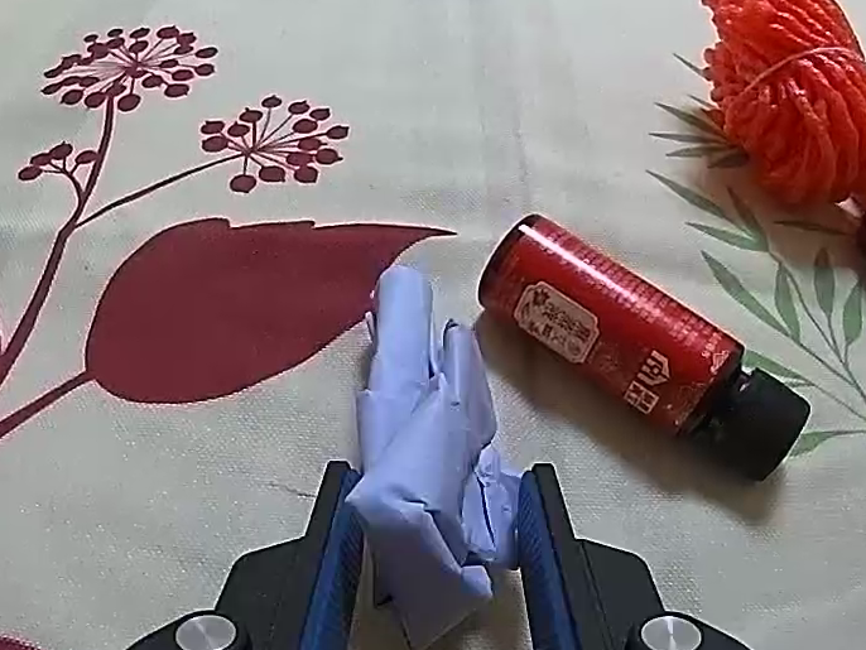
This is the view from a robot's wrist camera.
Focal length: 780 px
Say the depth of the red bottle at (633,340). Use inches.
5.8 inches

How much jaw opening does the red bottle at (633,340) require, in inches?
0.9 inches

What's the physical length of the red bottle at (633,340), in inches?
2.8 inches

Compute the depth of the pale blue glove at (437,494) in camera coordinates. Use inches.
3.9 inches

